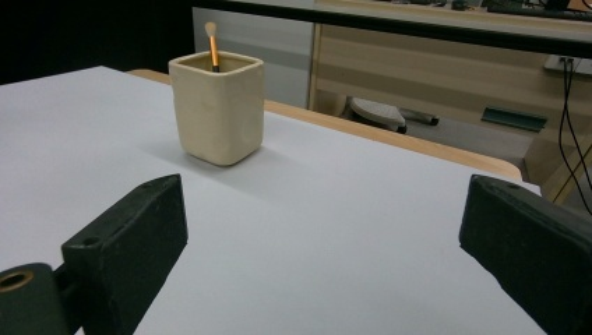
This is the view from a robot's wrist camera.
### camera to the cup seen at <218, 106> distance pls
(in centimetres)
29.5 cm

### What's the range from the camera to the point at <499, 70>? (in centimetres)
113.9 cm

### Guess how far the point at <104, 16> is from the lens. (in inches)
50.4 in

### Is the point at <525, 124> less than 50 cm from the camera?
no

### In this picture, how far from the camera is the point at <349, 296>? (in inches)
8.3 in

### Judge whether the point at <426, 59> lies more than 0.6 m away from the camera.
yes

